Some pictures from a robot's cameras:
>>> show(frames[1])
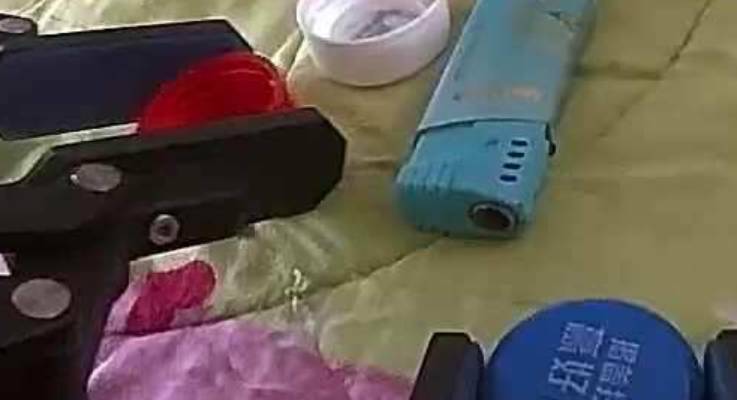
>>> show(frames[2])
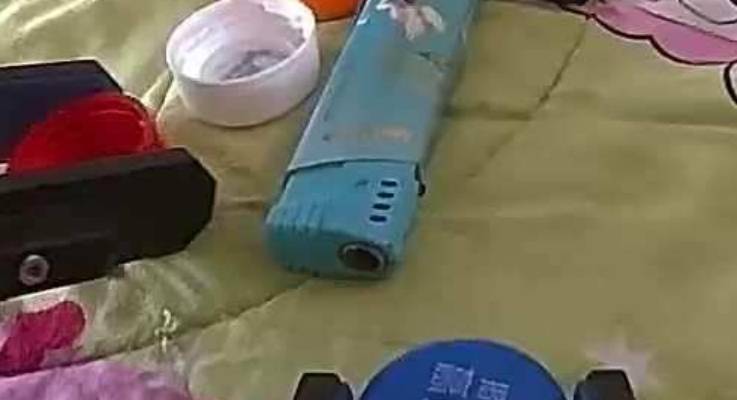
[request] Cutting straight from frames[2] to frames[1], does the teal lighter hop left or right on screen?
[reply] right
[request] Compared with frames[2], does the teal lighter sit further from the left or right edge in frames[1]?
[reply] left
